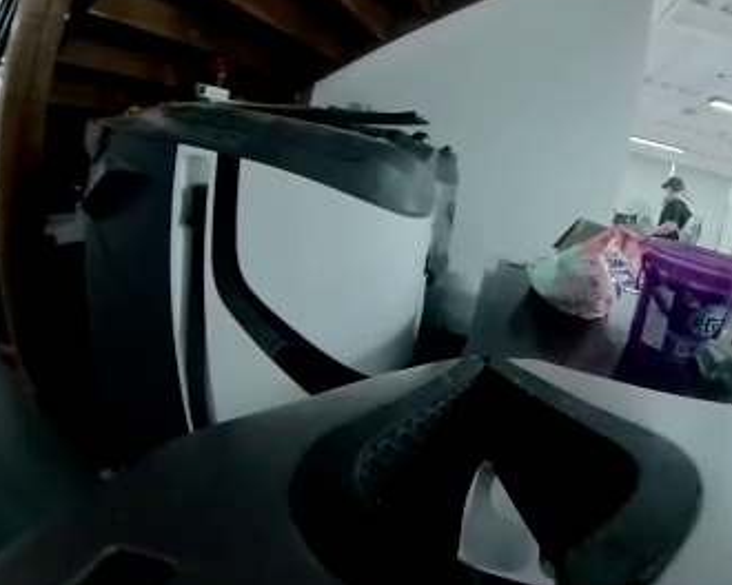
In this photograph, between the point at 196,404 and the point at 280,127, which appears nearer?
the point at 280,127

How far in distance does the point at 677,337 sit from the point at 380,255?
0.43 meters

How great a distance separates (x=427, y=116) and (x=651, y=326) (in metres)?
1.50

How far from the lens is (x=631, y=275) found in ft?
1.63

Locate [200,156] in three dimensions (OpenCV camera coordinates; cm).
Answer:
(-25.0, -18.1, 47.0)

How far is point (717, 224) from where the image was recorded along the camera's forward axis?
3.06 m

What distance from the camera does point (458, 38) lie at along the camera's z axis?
1.29 metres

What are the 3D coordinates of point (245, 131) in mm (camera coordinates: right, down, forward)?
(-191, -224, 474)

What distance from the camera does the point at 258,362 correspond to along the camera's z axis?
0.56 m

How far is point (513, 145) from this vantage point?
139.1 cm

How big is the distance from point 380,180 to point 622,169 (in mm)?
1464

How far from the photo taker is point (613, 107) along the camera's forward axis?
3.690 ft

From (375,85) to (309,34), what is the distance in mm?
431

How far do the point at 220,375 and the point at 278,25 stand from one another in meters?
1.34

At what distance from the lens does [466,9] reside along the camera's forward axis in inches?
47.86

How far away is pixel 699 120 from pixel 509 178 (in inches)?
136.35

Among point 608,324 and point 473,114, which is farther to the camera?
point 473,114

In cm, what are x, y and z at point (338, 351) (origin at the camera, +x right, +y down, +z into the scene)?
(-4.3, 9.1, 55.5)

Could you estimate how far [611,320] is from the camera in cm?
49.6

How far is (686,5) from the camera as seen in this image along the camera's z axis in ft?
3.21

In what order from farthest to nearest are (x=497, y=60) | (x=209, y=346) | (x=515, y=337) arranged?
(x=497, y=60), (x=209, y=346), (x=515, y=337)

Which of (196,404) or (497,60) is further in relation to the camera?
(497,60)

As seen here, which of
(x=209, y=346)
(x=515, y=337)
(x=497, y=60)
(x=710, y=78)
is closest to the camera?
(x=515, y=337)
